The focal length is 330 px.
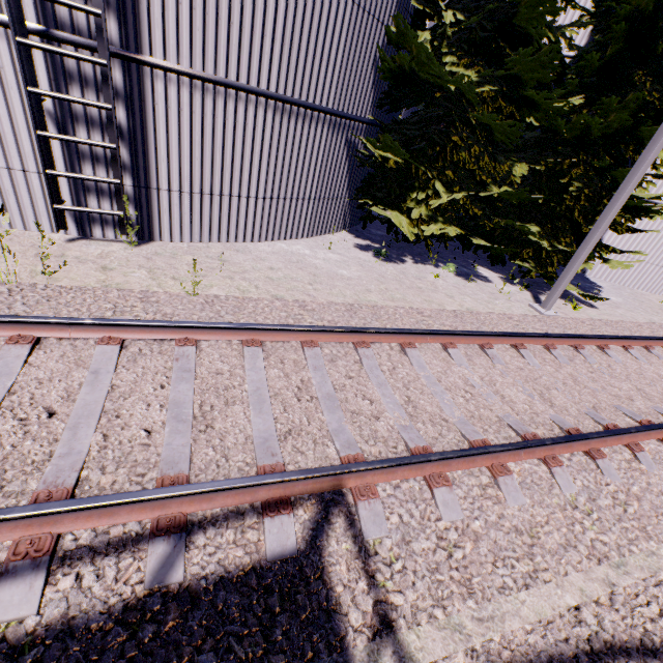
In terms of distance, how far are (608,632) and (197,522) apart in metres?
3.26

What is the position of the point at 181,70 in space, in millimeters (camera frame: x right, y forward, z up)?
(-2305, 5105, 4013)

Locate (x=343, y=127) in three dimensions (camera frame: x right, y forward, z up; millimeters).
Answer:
(273, 7590, 4661)

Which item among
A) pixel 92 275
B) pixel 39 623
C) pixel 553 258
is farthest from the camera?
pixel 553 258

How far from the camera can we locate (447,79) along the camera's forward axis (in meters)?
6.50

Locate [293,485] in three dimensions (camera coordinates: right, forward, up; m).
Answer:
(-0.31, 2.72, -1.26)

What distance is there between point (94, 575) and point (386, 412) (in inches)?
111

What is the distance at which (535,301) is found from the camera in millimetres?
8617

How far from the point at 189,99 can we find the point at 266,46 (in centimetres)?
161

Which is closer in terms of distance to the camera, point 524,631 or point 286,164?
point 524,631

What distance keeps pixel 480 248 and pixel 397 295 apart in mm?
4713

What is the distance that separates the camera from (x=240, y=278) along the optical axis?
5992 mm

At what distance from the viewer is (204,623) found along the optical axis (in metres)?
2.07

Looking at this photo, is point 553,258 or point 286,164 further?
point 553,258

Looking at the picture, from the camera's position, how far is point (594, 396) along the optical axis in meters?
5.21

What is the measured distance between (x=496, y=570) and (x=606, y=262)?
1012 centimetres

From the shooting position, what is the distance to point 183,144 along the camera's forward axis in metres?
5.70

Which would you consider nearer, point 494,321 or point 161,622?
point 161,622

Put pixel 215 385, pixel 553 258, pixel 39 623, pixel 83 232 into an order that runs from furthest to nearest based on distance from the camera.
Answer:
1. pixel 553 258
2. pixel 83 232
3. pixel 215 385
4. pixel 39 623

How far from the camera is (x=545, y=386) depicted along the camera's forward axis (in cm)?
510

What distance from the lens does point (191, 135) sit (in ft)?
18.6

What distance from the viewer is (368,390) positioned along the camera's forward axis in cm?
409

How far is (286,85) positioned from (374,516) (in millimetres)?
7024
